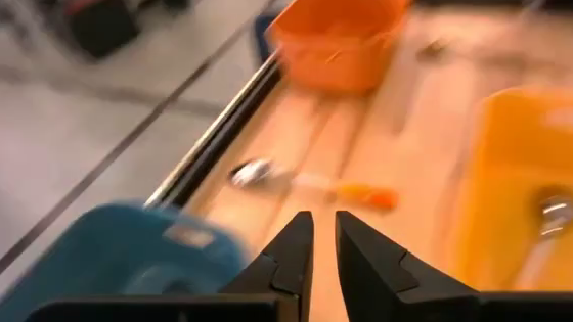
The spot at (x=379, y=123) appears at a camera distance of 0.37m.
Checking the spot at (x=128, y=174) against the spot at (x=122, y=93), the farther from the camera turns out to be the spot at (x=122, y=93).
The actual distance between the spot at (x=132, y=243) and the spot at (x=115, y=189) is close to 1.55m.
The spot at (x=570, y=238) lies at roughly 0.24m from the camera.
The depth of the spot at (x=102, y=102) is 2.25m.
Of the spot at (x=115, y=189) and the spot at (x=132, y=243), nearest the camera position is the spot at (x=132, y=243).
